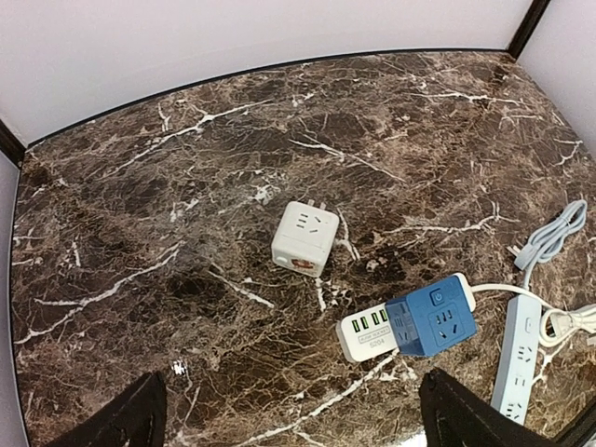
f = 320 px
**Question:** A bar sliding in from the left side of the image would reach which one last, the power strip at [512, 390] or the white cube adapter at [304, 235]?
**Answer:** the power strip

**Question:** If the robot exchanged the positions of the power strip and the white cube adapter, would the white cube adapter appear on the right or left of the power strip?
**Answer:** right

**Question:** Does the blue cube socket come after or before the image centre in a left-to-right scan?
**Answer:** after

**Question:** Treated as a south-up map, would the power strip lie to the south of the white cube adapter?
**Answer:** no

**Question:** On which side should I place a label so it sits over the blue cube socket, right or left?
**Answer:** right

